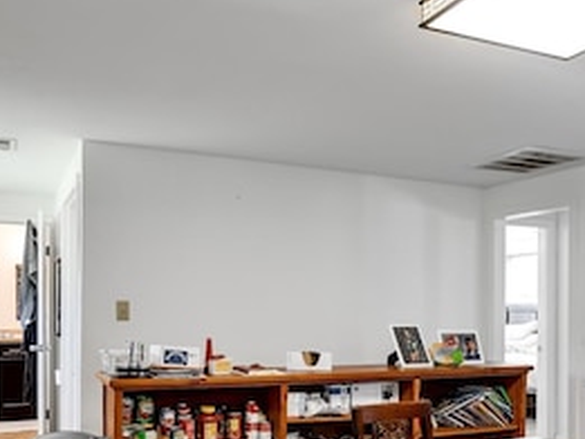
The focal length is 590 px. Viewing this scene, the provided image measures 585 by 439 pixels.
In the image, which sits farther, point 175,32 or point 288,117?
point 288,117

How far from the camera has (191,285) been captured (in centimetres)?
369

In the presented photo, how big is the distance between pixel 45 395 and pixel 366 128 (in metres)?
3.49

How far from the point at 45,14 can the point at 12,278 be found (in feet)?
18.8

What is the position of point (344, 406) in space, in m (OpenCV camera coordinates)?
(0.29, 1.10, 3.38)

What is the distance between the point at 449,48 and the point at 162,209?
6.53 ft

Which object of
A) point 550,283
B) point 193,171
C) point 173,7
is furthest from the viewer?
point 550,283

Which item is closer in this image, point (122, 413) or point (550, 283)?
point (122, 413)

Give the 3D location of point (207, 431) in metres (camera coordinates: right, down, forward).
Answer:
(-0.47, 1.14, 3.05)

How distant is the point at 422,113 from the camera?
3.22 metres

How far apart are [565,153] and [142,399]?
3.07 m

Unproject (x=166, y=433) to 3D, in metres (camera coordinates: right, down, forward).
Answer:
(-0.68, 1.15, 3.01)

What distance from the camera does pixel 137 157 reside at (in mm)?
3670

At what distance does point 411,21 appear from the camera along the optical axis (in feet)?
7.24

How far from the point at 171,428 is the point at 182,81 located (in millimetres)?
1757

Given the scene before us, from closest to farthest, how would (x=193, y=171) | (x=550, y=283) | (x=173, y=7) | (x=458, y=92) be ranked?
(x=173, y=7) < (x=458, y=92) < (x=193, y=171) < (x=550, y=283)

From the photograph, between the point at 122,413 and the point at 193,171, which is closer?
the point at 122,413

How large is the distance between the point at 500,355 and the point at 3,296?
222 inches

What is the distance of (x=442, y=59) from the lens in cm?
255

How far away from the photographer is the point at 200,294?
146 inches

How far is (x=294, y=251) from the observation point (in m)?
4.10

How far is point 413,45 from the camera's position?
241cm

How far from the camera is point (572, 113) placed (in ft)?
10.7
